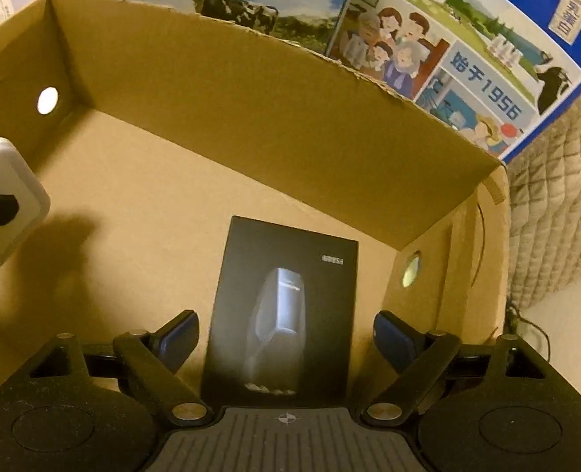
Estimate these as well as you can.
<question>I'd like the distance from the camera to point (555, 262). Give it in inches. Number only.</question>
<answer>19.4</answer>
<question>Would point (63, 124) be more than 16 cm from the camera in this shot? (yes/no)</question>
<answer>Yes.</answer>
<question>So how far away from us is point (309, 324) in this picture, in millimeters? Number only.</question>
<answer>178</answer>
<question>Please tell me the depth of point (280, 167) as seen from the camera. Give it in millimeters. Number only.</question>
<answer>231</answer>
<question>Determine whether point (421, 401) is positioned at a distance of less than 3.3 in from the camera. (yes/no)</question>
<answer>Yes.</answer>
